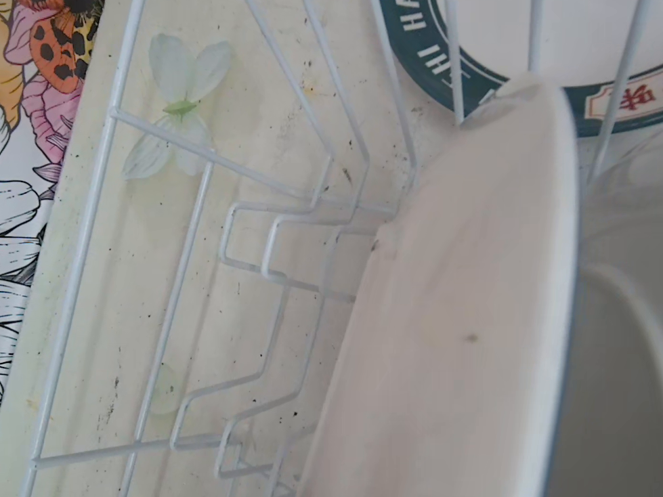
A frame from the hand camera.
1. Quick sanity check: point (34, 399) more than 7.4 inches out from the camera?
yes
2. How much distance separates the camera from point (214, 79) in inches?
12.6 inches
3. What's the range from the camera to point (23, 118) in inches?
14.6 inches
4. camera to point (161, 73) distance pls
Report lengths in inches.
13.5 inches
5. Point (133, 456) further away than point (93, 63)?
no
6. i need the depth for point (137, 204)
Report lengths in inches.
13.2 inches
